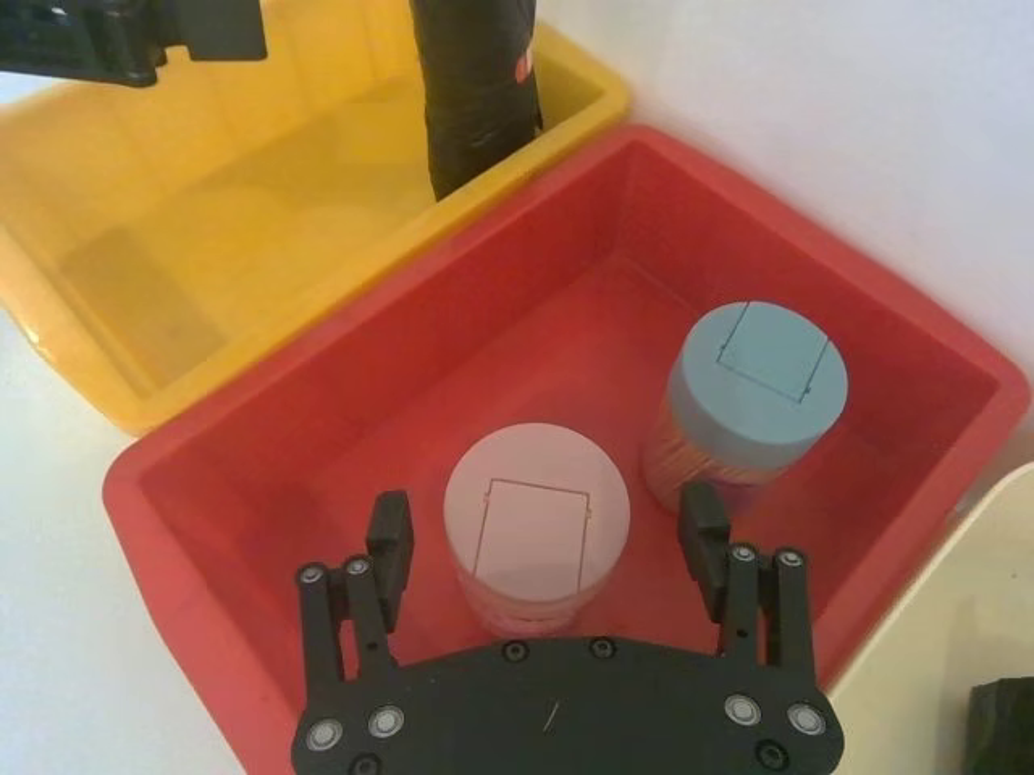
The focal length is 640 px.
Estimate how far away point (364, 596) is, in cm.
13.9
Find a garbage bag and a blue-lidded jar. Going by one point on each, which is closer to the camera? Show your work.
Garbage bag: at (472, 81), depth ≈ 23.8 cm
Blue-lidded jar: at (758, 380), depth ≈ 18.6 cm
Depths: 18.6 < 23.8
Closer: blue-lidded jar
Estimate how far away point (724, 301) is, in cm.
27.9
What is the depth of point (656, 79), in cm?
27.6
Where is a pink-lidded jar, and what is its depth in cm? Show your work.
Pixel: (533, 519)
Edges: (502, 428), (575, 609)
Span in pixels = √((575 − 502)² + (609 − 428)²) = 195 px
Actual span ≈ 5.2 cm
Depth = focal length × actual span ÷ span in pixels = 640 × 5.2 ÷ 195 = 17.1 cm
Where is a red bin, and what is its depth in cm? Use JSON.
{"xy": [293, 435], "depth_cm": 22.8}
